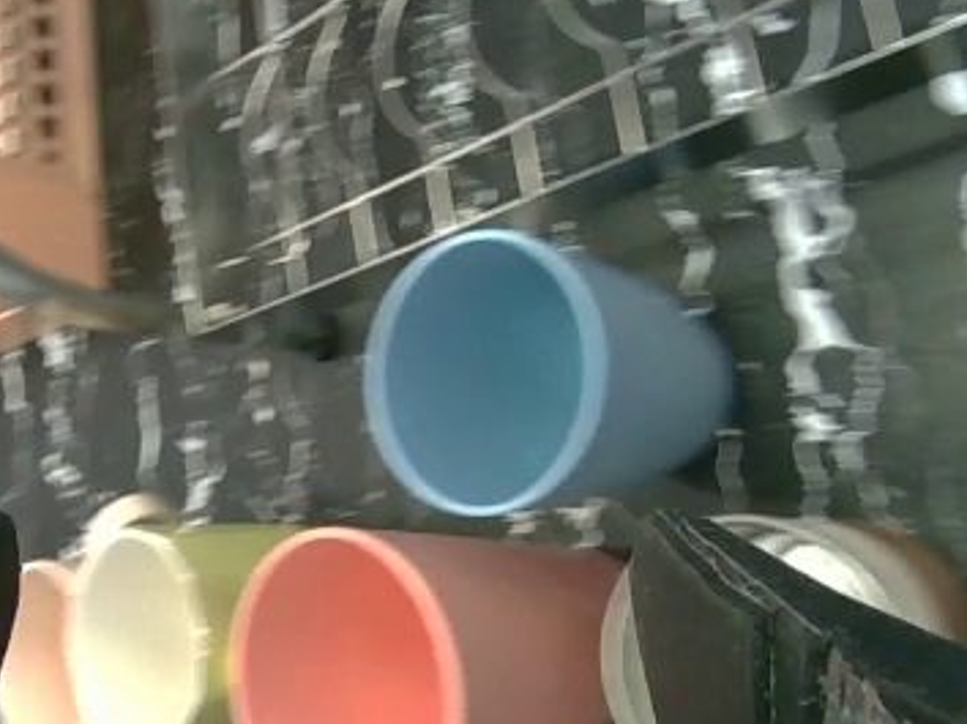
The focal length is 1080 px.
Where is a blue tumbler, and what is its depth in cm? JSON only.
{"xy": [536, 378], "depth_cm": 34.8}
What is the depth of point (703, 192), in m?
0.362
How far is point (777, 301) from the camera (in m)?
0.344
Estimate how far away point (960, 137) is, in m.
0.309
